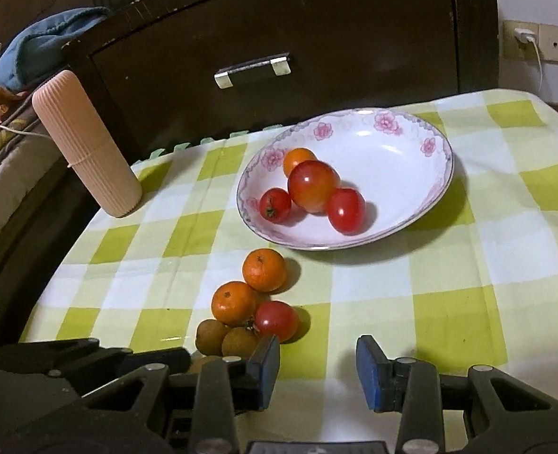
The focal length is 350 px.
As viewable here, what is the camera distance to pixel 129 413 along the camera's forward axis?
0.06m

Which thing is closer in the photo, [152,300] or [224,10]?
[152,300]

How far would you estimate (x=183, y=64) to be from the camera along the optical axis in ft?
1.31

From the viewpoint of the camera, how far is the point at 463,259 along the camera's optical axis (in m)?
0.22

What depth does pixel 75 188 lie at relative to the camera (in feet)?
1.55

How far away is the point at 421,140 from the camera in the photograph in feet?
0.96

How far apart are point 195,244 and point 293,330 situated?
0.15m

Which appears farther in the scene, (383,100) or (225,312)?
(383,100)

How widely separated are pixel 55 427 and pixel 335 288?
212mm

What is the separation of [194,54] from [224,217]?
0.21 meters

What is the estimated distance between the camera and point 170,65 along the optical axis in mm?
403

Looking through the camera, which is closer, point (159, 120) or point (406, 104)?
point (406, 104)

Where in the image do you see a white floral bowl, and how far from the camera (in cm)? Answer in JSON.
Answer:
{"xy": [413, 154], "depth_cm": 29.9}

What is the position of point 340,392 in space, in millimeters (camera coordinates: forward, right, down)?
(192, 35, 98)

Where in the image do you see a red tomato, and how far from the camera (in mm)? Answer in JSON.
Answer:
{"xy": [276, 320], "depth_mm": 220}

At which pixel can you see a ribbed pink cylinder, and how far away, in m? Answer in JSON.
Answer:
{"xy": [86, 150], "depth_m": 0.342}

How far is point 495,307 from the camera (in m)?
0.19

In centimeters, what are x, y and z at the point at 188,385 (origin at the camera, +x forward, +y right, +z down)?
(8.6, -2.5, 4.2)

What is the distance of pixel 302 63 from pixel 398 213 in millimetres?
216

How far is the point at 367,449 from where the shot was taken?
0.05 m
